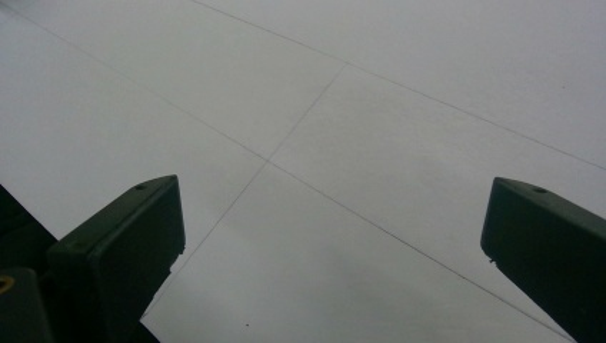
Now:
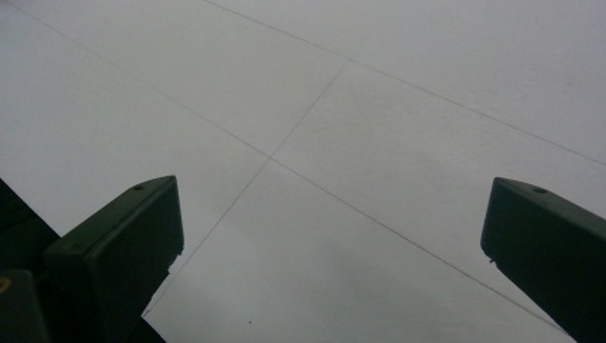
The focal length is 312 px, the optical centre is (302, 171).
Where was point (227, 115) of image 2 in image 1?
[225, 117]
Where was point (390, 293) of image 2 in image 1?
[387, 295]
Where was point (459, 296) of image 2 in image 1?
[455, 298]
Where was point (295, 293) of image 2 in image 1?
[292, 296]
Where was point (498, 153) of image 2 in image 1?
[494, 155]
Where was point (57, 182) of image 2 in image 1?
[56, 185]
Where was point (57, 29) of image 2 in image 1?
[56, 32]
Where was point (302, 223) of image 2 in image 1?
[299, 226]
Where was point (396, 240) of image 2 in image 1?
[393, 243]
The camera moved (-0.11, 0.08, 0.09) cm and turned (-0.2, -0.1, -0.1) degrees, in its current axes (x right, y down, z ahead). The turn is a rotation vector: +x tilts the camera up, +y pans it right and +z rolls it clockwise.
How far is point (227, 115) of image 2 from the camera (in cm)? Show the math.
Match in image 1: (225, 117)
Lens distortion: small
Corrected for the turn = (225, 117) rotated by (0.2, 0.1, 0.1) degrees = (226, 116)
Shift in x = 226 - 227 = -1 px, too small to triangulate
Depth by eye ≈ 21.1 cm
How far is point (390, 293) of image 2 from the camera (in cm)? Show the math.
Match in image 1: (387, 295)
Lens distortion: small
Corrected for the turn = (387, 295) rotated by (0.2, 0.1, 0.1) degrees = (387, 294)
Shift in x = 387 - 390 = -3 px, too small to triangulate
Depth by eye ≈ 15.2 cm
